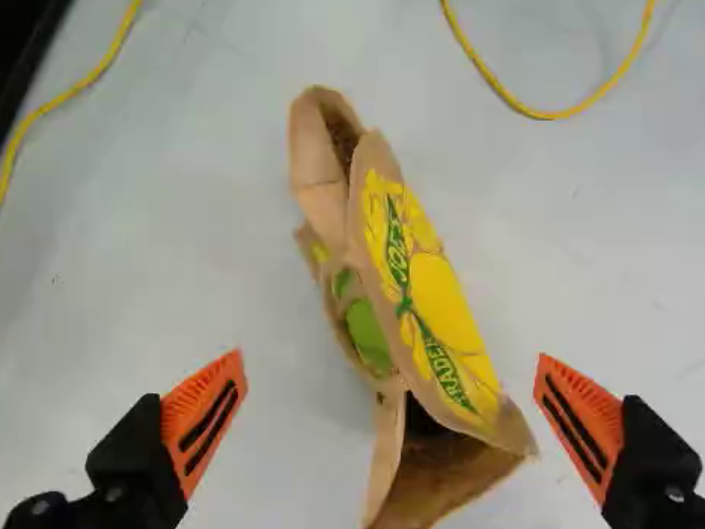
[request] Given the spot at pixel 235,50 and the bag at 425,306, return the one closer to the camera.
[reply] Closer: the bag at 425,306
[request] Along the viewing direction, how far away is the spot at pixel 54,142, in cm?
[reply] Maybe 74.7 centimetres.
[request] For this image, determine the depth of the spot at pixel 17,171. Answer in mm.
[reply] Roughly 758 millimetres.
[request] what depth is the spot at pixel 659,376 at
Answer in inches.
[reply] Depth: 22.9 inches.
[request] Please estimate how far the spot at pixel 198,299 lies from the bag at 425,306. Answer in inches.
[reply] Around 17.8 inches, point to point.
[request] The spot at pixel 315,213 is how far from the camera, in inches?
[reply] Around 15.3 inches.
